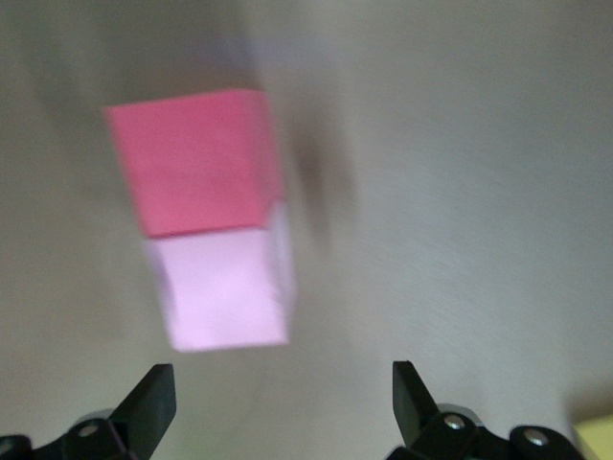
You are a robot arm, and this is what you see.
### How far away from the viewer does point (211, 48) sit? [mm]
202 mm

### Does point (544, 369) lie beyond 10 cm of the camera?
yes

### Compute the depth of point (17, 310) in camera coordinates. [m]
0.26 m

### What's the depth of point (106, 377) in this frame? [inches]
11 in

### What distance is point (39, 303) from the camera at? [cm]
26 cm

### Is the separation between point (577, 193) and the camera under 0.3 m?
yes

